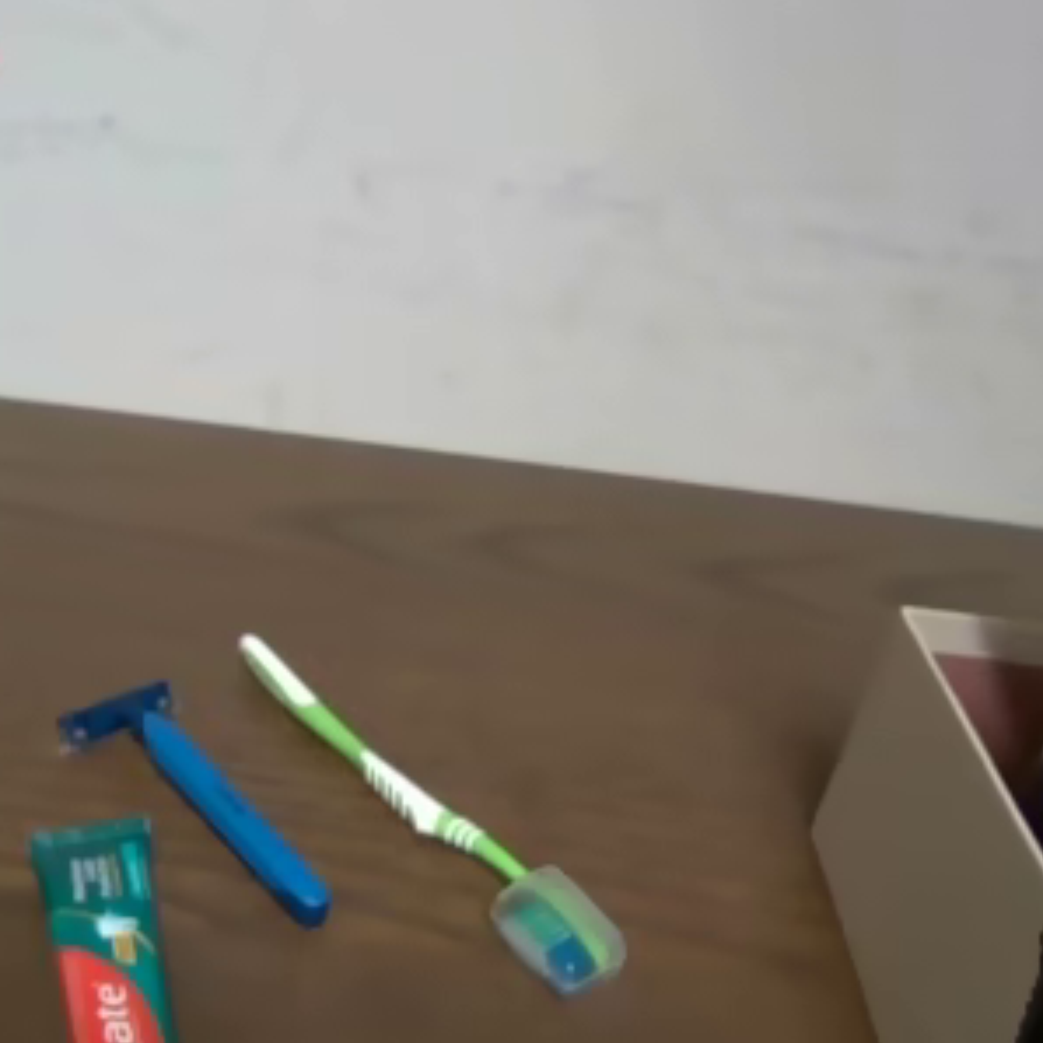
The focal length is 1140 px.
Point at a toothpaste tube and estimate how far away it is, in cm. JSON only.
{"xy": [89, 859], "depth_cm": 31.9}
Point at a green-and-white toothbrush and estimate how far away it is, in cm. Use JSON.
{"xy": [558, 929], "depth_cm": 31.8}
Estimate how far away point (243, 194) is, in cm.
55.2
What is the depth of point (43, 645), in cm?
41.8
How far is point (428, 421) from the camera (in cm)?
61.5
